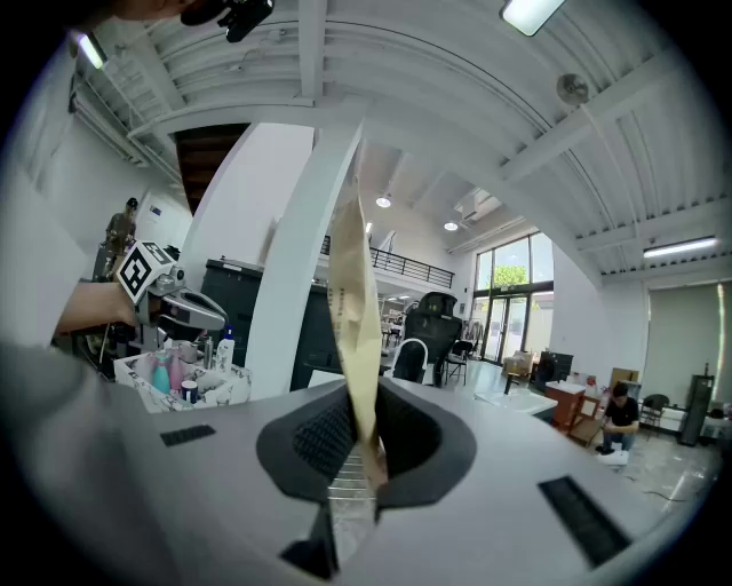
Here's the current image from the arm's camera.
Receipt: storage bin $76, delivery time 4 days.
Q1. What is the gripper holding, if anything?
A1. It's holding a thin, flat, yellowish-tan item that looks like a paper or plastic packet, upright between its black fingers.

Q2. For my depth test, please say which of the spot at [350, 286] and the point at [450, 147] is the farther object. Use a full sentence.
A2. In terms of distance to the camera, between the spot at [350, 286] and the point at [450, 147] the larger belongs to the point at [450, 147].

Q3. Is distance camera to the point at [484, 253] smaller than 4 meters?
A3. no

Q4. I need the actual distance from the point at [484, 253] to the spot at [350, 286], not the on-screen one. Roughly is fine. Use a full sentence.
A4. Taking depth into account, the point at [484, 253] and the spot at [350, 286] are 7.7 meters apart.

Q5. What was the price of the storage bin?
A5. $76

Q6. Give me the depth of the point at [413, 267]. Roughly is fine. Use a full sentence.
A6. Looking through the camera, the point at [413, 267] is about 7.2 meters away.

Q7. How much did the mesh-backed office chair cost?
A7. I can't tell the chair's price from a photo.

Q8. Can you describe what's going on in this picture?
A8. A fisheye view from a gripper shows it pinching a thin tan item in a bright, white-walled workshop with a high ceiling, a mezzanine railing, tall glass doors, chairs, a bin of bottles, and a few people around.

